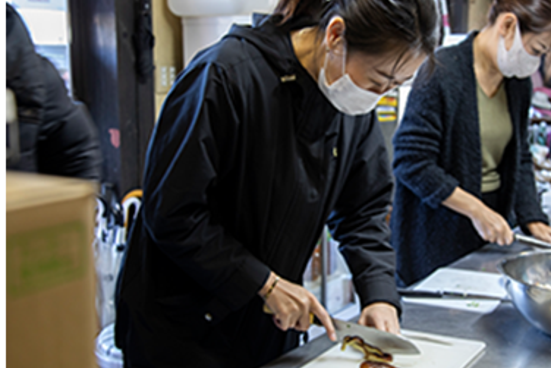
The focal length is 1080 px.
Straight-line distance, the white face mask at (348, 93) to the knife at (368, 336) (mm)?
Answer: They're about 468 mm apart.
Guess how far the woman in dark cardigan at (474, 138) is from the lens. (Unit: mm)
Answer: About 2756 mm.
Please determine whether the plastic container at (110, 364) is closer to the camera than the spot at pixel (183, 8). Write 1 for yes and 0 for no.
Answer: 1
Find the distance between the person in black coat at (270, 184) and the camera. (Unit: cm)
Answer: 204.6 cm.
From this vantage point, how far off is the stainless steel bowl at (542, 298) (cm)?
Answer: The stainless steel bowl at (542, 298) sits about 203.4 cm away.
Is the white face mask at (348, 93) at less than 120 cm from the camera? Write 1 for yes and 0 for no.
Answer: 0
